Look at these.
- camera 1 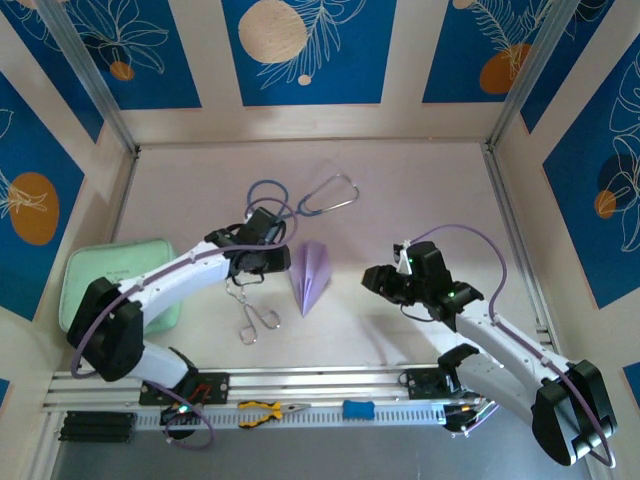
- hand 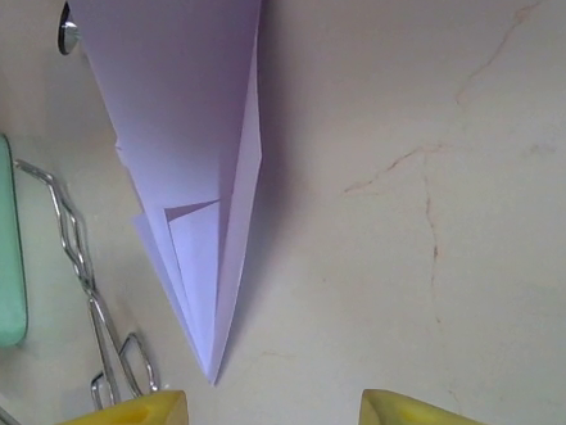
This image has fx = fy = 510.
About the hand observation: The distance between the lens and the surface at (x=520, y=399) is 15.2 cm.
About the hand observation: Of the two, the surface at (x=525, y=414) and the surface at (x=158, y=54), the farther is the surface at (x=158, y=54).
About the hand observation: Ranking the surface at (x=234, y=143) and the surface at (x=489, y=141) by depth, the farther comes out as the surface at (x=234, y=143).
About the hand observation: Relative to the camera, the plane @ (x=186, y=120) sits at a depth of 22.4 cm.
